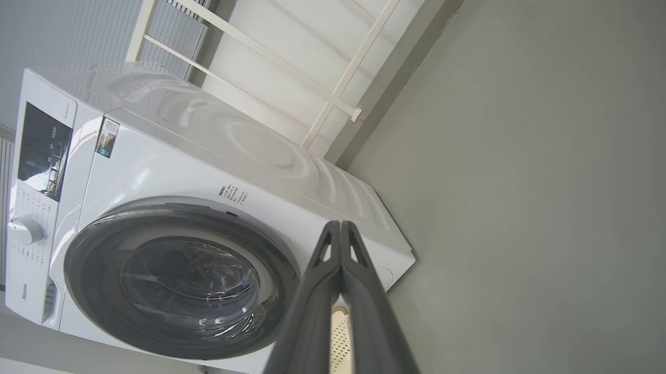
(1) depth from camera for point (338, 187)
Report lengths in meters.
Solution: Looks like 0.707 meters.
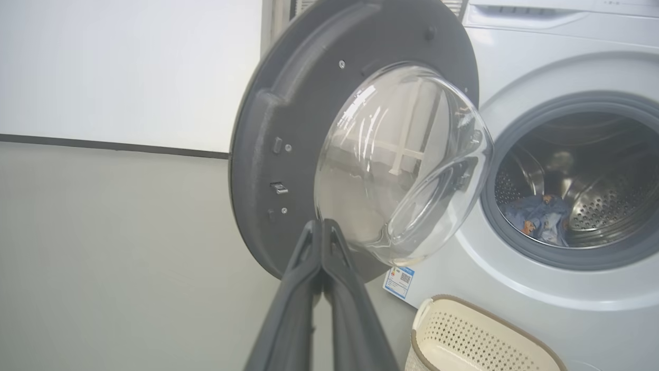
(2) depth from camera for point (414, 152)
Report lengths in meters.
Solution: Looks like 0.314 meters.
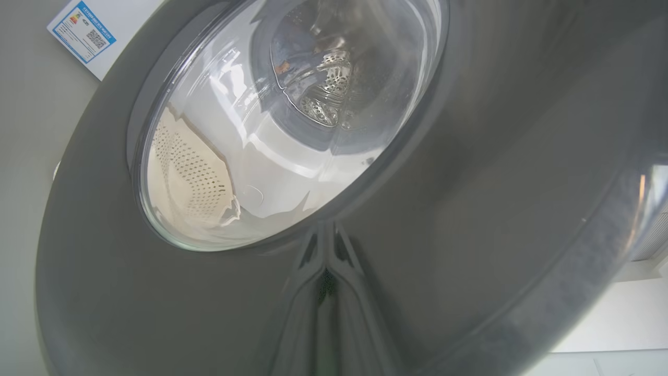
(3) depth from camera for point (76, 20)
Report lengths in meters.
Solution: Looks like 0.389 meters.
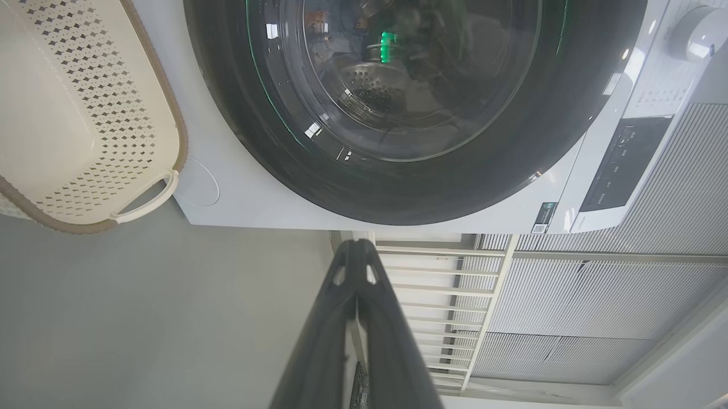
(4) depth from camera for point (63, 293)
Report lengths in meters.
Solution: Looks like 0.348 meters.
